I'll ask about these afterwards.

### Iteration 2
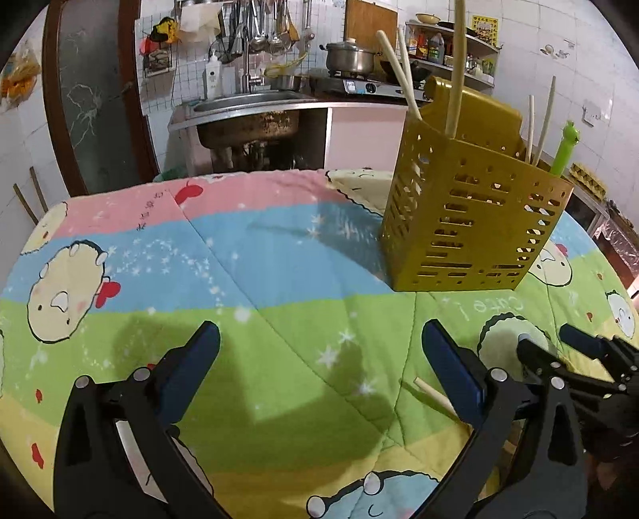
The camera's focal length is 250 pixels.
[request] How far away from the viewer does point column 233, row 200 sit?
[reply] approximately 26.3 cm
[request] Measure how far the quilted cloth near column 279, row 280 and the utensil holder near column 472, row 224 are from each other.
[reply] approximately 15.1 cm

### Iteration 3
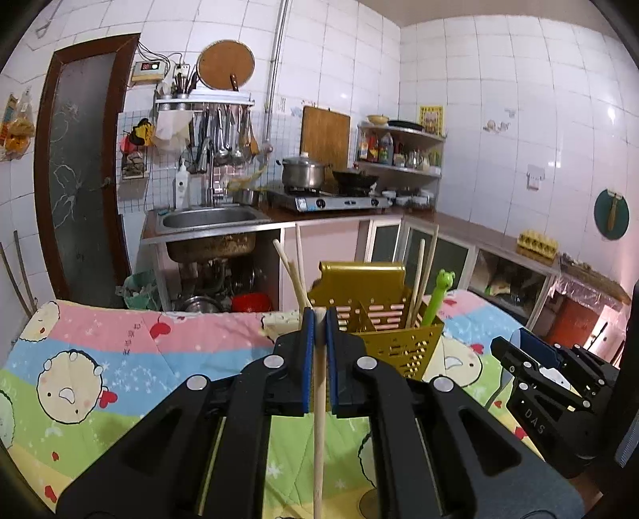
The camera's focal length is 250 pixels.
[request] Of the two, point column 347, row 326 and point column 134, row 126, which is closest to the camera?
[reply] point column 347, row 326
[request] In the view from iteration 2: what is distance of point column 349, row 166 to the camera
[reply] approximately 117.9 cm
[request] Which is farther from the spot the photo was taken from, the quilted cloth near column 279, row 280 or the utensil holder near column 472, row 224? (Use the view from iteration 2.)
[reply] the quilted cloth
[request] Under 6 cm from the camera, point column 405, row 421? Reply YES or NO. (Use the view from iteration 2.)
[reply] NO
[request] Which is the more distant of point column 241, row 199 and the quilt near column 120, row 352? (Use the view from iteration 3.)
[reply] point column 241, row 199
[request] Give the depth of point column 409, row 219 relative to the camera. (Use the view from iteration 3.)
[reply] approximately 156.9 cm
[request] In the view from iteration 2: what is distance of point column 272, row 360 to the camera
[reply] approximately 14.7 cm
